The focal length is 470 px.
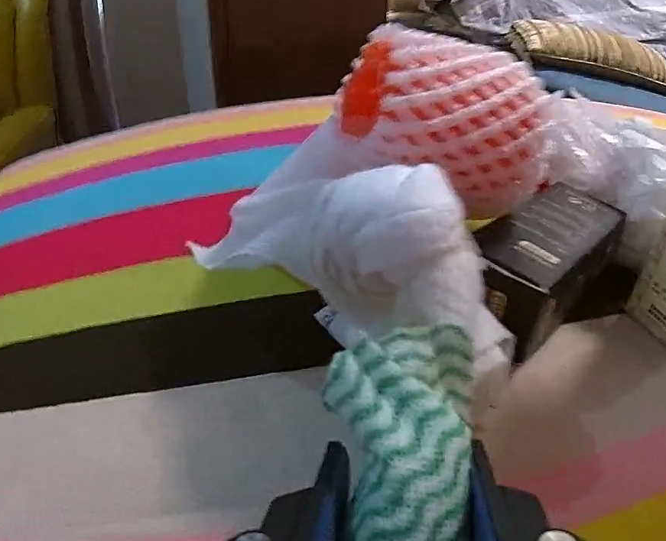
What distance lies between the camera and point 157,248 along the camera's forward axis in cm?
25.9

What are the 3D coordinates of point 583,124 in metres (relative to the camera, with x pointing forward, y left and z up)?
(0.220, -0.130, 0.083)

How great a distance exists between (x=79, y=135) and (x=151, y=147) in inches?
54.52

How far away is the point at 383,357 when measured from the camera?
0.113m

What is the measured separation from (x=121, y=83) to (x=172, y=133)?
1.186 metres

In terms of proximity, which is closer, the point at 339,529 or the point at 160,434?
the point at 339,529

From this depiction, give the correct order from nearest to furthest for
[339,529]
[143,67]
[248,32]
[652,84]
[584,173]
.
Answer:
[339,529]
[584,173]
[248,32]
[652,84]
[143,67]

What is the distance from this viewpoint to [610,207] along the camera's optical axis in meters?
0.190

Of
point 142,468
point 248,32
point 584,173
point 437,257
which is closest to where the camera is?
point 437,257

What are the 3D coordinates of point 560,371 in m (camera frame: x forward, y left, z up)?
(0.169, -0.090, -0.039)

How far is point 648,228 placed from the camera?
0.176m

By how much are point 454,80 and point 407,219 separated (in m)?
0.063

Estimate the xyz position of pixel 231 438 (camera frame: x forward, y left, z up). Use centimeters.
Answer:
(15.7, 3.7, -5.8)

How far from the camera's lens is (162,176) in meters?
0.339

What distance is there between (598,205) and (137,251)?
24.5 centimetres

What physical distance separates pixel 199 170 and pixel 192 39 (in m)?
1.183

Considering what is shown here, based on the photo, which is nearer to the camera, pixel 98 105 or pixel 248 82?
pixel 248 82

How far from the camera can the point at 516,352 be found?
17.0 centimetres

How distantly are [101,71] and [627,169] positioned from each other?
5.408 ft

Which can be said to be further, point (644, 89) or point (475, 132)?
point (644, 89)

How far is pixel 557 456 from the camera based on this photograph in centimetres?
13.9

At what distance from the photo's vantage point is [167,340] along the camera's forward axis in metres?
0.199

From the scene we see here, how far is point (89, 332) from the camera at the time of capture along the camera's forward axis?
0.209 m
